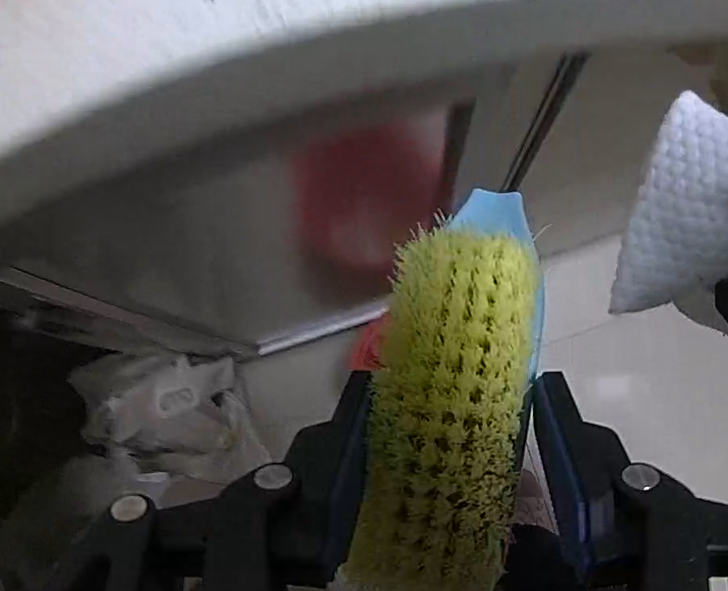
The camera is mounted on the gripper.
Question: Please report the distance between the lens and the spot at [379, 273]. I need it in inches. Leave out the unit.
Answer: 22.3

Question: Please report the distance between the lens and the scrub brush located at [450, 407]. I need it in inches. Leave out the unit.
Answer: 3.8

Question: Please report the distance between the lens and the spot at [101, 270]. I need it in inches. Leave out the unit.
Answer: 12.0

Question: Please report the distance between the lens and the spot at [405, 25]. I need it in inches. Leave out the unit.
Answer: 5.7

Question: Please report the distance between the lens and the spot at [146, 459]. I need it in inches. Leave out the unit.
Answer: 23.7

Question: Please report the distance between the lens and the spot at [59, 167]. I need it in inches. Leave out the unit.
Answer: 6.3

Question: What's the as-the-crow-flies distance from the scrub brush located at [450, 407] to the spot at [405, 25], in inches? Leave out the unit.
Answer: 4.7

